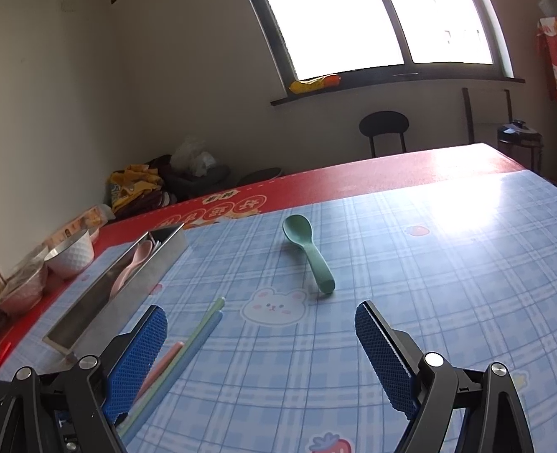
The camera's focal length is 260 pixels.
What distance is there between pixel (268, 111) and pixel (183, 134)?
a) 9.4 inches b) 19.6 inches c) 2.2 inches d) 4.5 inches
b)
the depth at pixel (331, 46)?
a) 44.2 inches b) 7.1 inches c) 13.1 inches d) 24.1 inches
a)
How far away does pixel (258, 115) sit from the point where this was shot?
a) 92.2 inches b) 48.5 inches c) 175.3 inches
b)
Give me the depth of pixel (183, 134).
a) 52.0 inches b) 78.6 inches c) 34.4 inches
a)
